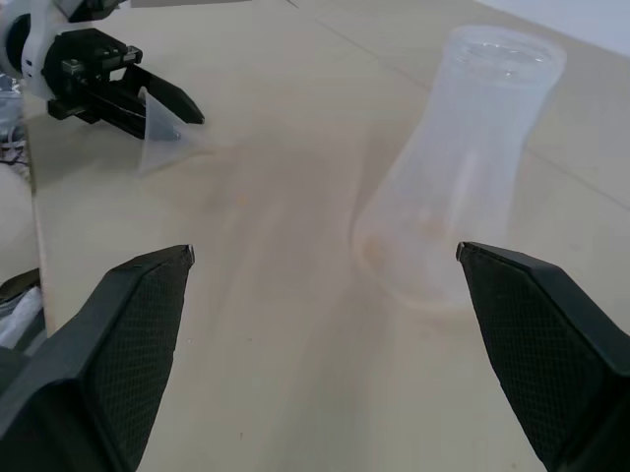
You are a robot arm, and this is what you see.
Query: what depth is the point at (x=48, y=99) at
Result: 28.2 cm.
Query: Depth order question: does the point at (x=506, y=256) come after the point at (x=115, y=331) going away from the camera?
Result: Yes.
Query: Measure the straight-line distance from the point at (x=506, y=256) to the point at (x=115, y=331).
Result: 7.6 cm.
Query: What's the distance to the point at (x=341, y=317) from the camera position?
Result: 21.0 cm.
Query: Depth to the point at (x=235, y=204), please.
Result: 26.5 cm.
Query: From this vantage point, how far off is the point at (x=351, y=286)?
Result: 22.4 cm.
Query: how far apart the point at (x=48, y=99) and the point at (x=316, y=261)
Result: 23.1 cm.
